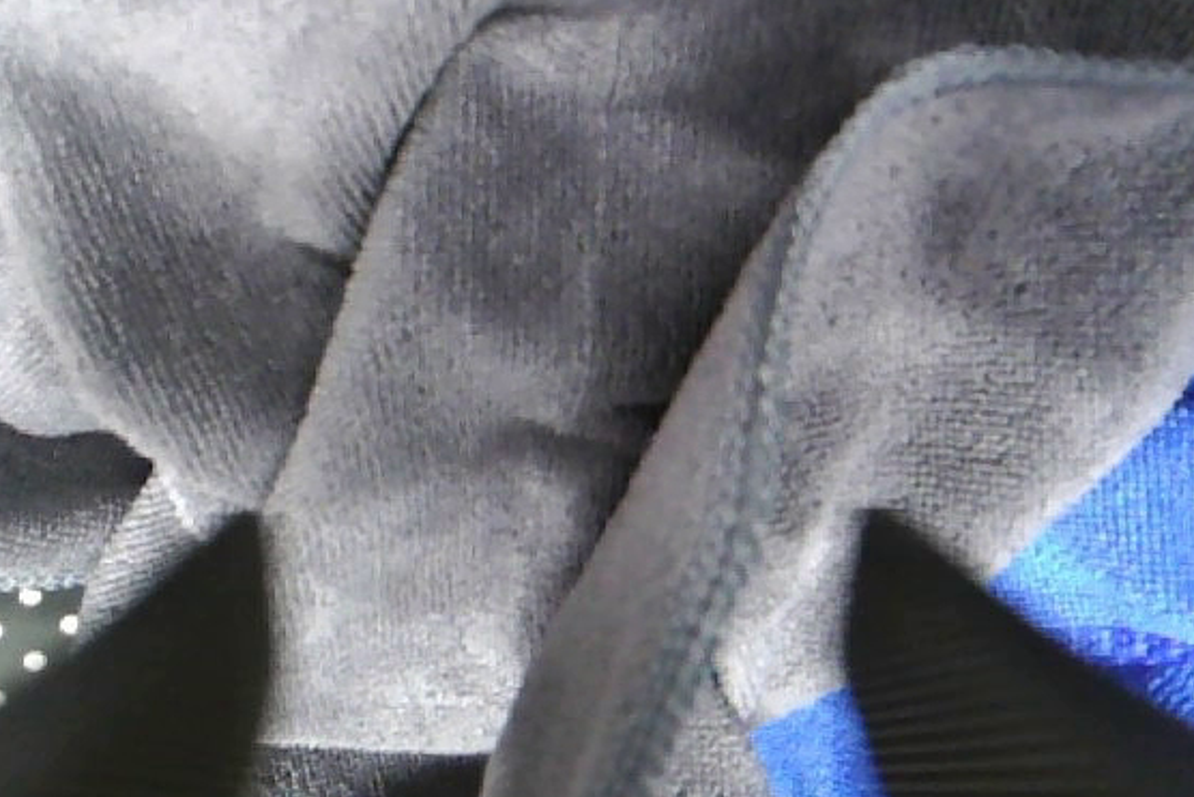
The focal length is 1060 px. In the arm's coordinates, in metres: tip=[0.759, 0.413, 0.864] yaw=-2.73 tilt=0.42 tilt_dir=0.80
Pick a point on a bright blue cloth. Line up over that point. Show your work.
Bright blue cloth: pixel (1134, 576)
Where the gripper would land: (617, 478)
Offset right in the picture ≈ 0.066 m
Offset up in the picture ≈ -0.014 m
Picture right, in the arm's axes = (cos(yaw), sin(yaw)) = (cos(-2.73), sin(-2.73)) = (-0.916, -0.400)
Picture up, in the arm's axes = (-sin(yaw), cos(yaw)) = (0.400, -0.916)
Move = offset right × picture right + offset up × picture up = 0.066 × (-0.916, -0.400) + (-0.014) × (0.400, -0.916) = (-0.066, -0.014) m
Target = tip + move = (0.759, 0.413) + (-0.066, -0.014) = (0.693, 0.399) m
Distance to move = √((-0.066)² + (-0.014)²) = 0.067 m
Lined up already (within 0.02 m)? 0.067 ≥ 0.02, so no
